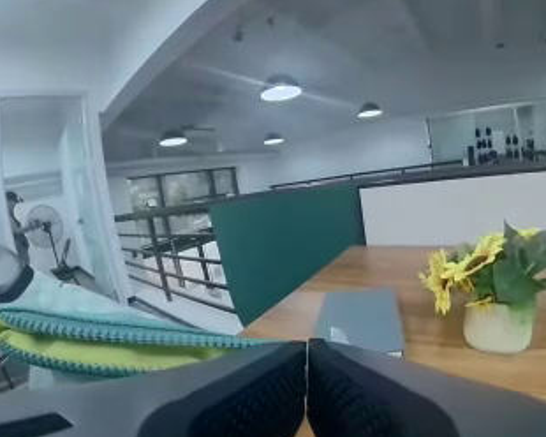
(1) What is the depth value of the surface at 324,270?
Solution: 29.1 inches.
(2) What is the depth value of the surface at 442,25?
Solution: 124.3 inches.
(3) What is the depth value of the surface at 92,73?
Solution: 96.2 inches.
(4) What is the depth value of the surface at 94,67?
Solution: 96.3 inches.
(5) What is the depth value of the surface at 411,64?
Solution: 171.6 inches.
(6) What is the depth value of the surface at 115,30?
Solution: 86.9 inches.
